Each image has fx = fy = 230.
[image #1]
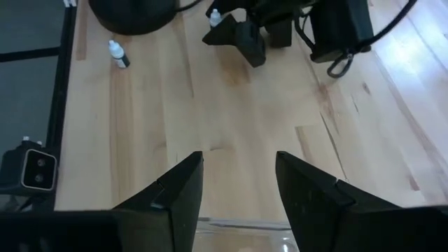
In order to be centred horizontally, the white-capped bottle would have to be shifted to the right.
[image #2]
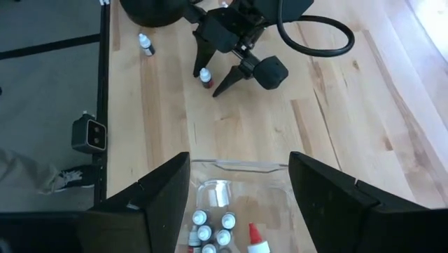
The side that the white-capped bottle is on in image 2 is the left.
